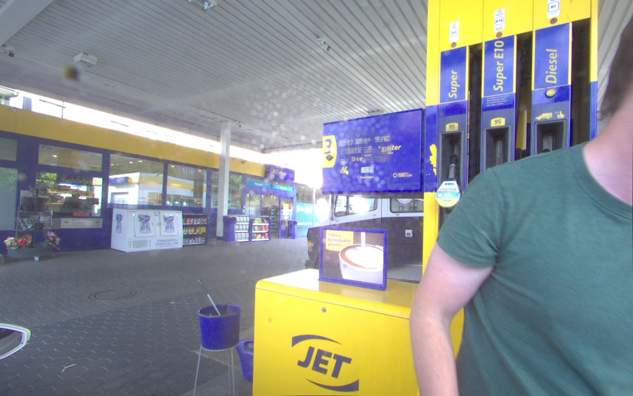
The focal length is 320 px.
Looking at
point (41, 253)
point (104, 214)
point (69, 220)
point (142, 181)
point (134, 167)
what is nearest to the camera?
point (41, 253)

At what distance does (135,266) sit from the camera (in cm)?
772

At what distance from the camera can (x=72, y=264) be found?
729cm

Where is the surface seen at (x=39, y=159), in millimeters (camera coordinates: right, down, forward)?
(-7202, -1105, 8398)

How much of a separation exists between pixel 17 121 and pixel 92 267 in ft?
13.5

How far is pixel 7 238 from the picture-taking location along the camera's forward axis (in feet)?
25.9

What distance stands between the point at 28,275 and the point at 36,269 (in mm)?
432

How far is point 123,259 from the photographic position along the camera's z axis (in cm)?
827

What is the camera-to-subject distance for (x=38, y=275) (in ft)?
20.6

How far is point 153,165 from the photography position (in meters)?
12.8

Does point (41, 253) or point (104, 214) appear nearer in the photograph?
point (41, 253)

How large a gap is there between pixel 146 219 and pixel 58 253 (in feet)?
7.29

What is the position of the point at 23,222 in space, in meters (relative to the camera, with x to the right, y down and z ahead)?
(-6.66, 0.40, 7.36)

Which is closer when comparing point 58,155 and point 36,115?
point 36,115

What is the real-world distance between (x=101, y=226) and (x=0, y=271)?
339cm

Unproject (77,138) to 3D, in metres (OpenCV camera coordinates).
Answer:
(-6.67, -1.75, 9.03)

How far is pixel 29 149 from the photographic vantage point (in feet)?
27.0

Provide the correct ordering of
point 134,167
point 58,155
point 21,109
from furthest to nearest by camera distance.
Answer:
point 134,167
point 58,155
point 21,109

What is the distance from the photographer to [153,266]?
25.6ft

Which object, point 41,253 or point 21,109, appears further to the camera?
point 21,109

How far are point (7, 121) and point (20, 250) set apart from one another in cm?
310

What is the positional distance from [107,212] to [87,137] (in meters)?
2.16

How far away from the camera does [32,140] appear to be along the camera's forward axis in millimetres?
8274
